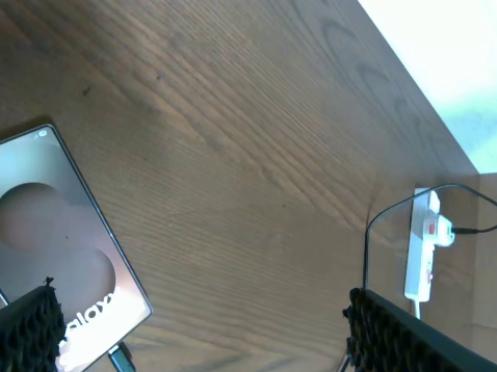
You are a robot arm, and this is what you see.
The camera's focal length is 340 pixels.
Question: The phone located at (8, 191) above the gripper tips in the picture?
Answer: Yes.

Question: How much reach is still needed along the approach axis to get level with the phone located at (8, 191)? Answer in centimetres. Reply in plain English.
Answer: Along the gripper's pointing direction, the phone located at (8, 191) lies ahead of the fingertips by 11.3 cm.

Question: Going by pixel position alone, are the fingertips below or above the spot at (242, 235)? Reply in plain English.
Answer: In the 2D image, the fingertips are below the spot at (242, 235).

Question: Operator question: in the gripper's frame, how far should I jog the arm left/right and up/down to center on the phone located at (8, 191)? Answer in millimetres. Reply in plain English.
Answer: To line the gripper up with the phone located at (8, 191) in its own frame, it should move 126 mm left and 21 mm down.

